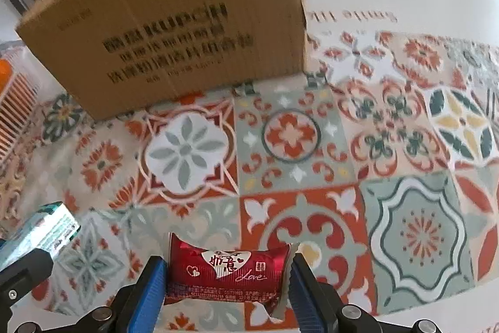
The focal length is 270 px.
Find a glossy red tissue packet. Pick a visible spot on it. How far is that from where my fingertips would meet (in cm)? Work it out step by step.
Where the fingertips would meet: pixel (227, 265), depth ≈ 12.9 cm
Glossy red tissue packet: pixel (226, 270), depth ≈ 10.9 cm
Ahead = object depth - fingertip depth = 10.9 - 12.9 = -2.0 cm
Right of the fingertips ≈ 0.0 cm
Down from the fingertips ≈ -0.4 cm
Distance = sqrt(ahead^2 + right^2 + down^2) = sqrt((-2.0)^2 + 0.0^2 + (-0.4)^2) = 2.0 cm
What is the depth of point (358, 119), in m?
0.208
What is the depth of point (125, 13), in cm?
16.2
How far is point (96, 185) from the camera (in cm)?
24.5
